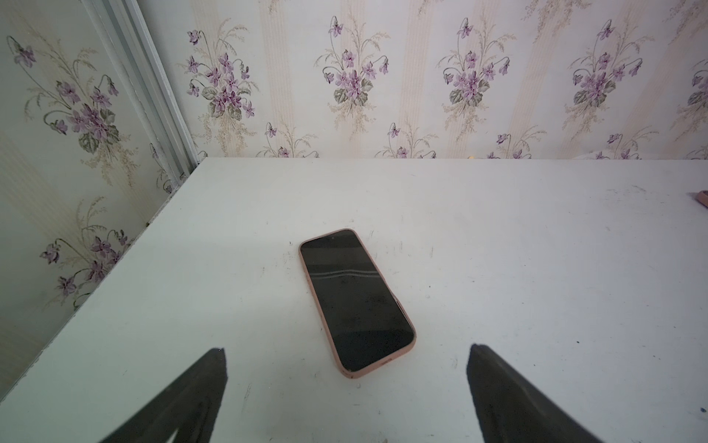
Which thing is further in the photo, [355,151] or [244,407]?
[355,151]

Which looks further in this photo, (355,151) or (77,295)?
(355,151)

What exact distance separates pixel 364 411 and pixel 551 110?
581 millimetres

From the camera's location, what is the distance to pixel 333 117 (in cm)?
46.2

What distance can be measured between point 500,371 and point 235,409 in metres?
0.197

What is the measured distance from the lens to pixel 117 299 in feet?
0.842

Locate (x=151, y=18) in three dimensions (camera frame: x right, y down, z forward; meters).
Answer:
(-0.306, -0.289, 0.382)

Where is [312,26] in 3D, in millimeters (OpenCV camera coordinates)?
(-59, -286, 394)

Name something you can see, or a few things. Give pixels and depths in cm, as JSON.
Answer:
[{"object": "pink rubbery case", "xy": [356, 304], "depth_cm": 24.1}]

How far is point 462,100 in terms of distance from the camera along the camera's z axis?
0.464 metres

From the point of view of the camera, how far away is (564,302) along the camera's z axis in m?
0.254

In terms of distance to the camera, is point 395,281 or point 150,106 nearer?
point 395,281

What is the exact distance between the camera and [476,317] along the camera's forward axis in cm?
24.2

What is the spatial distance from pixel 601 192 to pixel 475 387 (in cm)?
47.9

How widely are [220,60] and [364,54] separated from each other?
0.790 ft

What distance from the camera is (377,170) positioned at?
44.6cm

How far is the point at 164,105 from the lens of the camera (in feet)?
1.298

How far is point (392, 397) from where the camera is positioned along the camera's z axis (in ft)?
0.637
